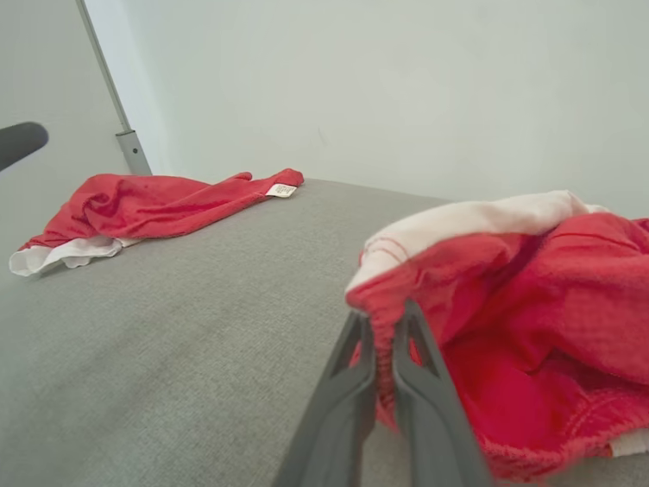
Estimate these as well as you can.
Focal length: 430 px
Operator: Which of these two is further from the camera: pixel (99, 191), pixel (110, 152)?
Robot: Pixel (110, 152)
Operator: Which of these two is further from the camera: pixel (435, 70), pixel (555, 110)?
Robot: Pixel (435, 70)
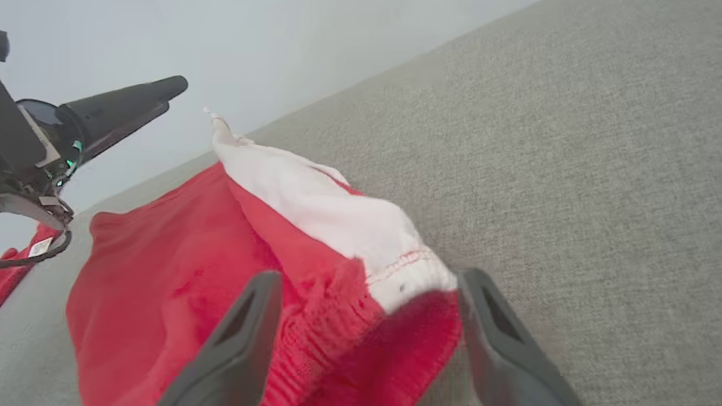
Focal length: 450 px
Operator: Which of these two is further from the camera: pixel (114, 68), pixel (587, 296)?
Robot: Pixel (114, 68)
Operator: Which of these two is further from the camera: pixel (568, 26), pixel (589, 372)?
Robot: Pixel (568, 26)
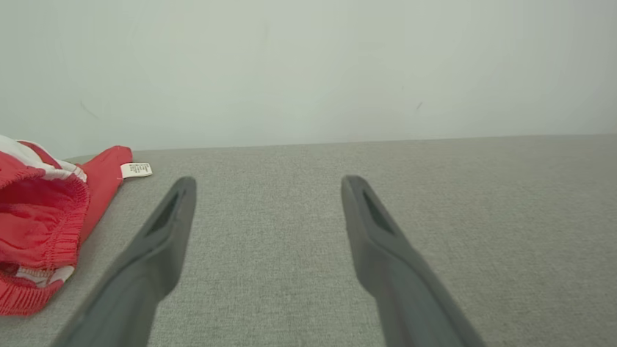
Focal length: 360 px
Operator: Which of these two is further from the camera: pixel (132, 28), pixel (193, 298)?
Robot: Pixel (132, 28)
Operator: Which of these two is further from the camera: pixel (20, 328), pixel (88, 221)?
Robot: Pixel (88, 221)
